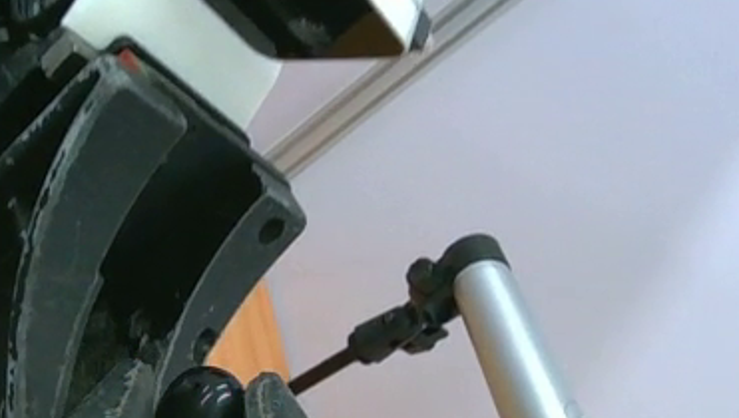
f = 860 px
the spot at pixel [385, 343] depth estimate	47.5 centimeters.
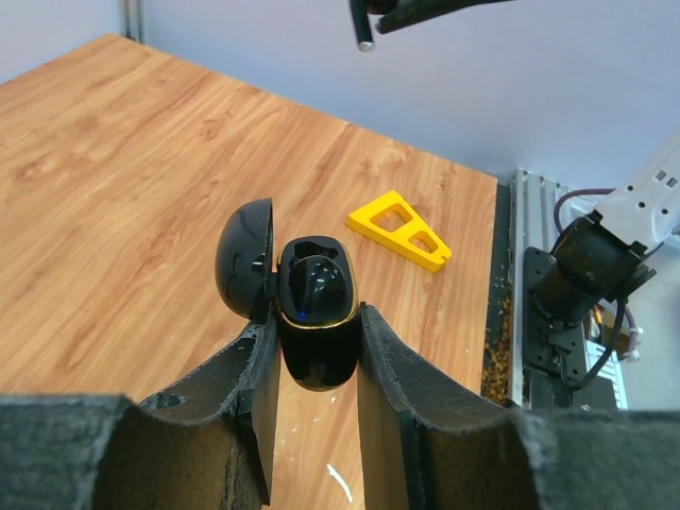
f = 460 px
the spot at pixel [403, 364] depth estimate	9.7 centimeters.
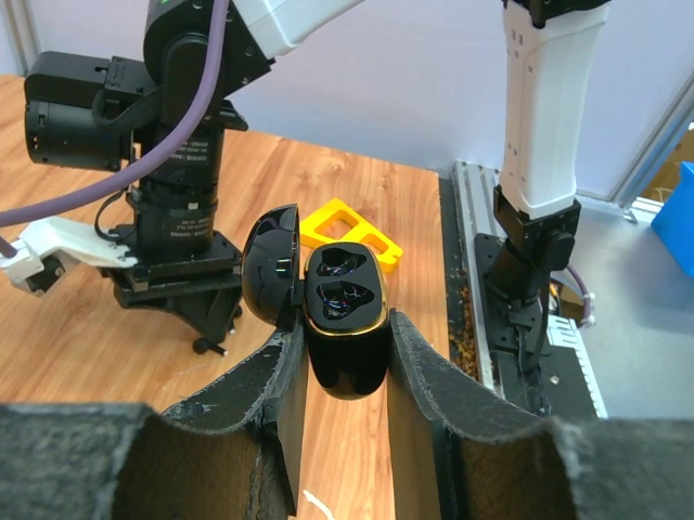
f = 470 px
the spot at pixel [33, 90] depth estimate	28.4 centimeters.
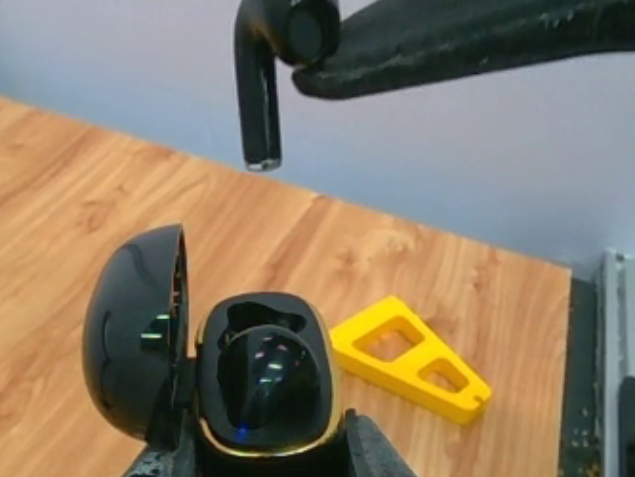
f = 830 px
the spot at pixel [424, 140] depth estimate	85.7 centimeters.
